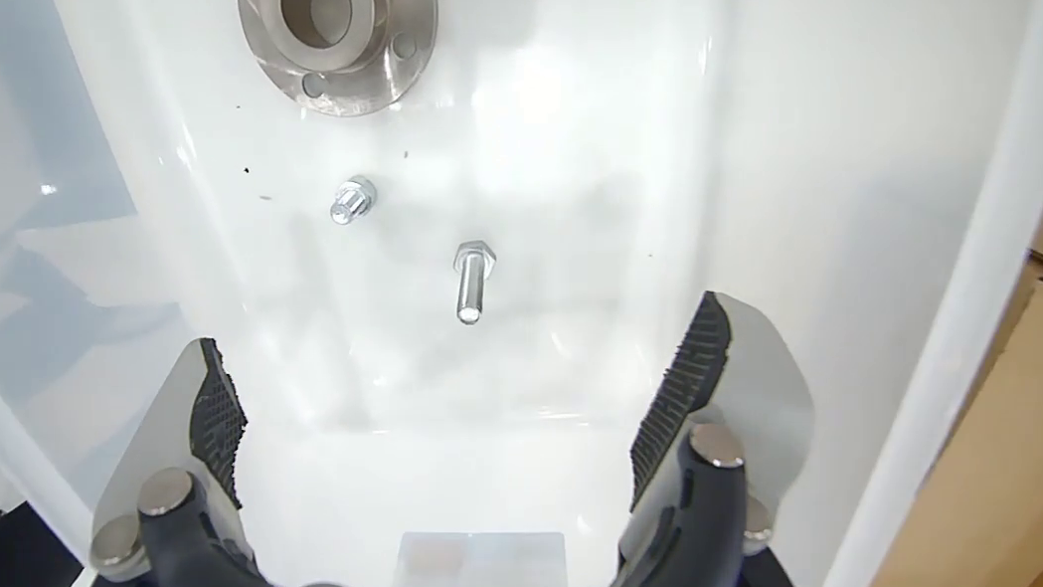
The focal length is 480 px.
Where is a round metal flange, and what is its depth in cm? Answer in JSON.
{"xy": [395, 2], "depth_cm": 12.9}
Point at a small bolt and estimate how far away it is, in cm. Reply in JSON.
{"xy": [468, 286], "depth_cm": 16.7}
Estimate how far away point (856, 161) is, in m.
0.147
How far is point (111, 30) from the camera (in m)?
0.145
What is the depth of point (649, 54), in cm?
13.7
